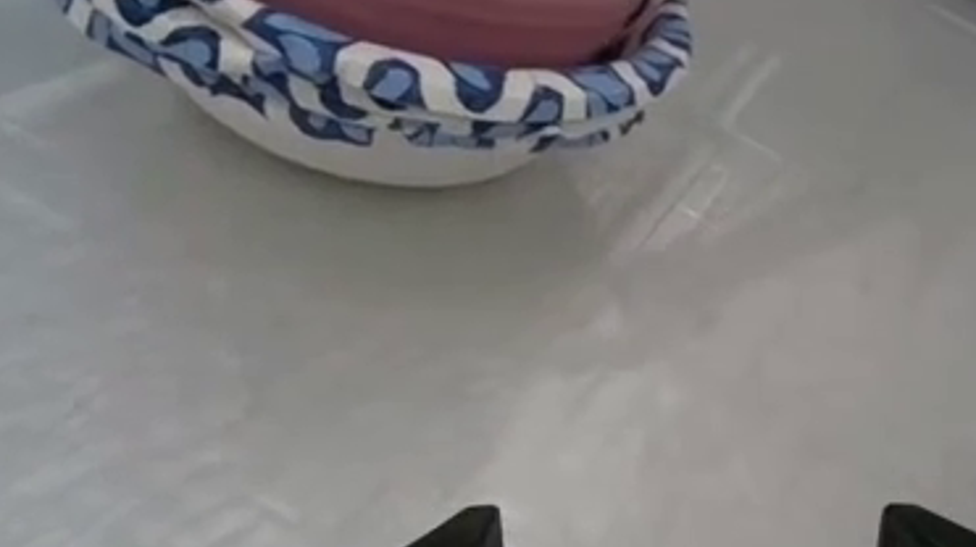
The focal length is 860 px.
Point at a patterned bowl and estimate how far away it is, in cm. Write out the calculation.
Pixel: (369, 111)
Endpoints: (77, 28), (665, 93)
Apparent span = sqrt((665 - 77)**2 + (93 - 28)**2) = 592 px
Physical span ~ 13.4 cm
Distance from the camera = focal length * physical span / apparent span = 860 * 13.4 / 592 = 19.5 cm
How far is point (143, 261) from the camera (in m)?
0.217
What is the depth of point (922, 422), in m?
0.272
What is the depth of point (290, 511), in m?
0.185
